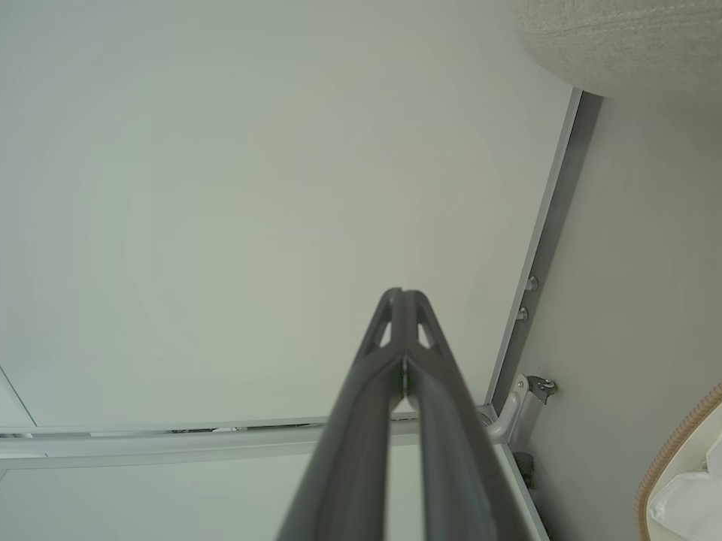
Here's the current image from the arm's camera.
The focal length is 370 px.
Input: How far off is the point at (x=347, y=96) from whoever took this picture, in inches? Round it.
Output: Maybe 24 in.
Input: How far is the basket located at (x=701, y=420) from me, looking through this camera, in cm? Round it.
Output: It's roughly 31 cm from the lens.
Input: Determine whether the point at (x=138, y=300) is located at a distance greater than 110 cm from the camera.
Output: nope
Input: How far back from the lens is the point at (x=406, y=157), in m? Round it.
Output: I'd estimate 0.66 m.
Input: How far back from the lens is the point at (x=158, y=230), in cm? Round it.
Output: Roughly 71 cm from the viewpoint.
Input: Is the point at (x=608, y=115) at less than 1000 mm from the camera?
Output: yep
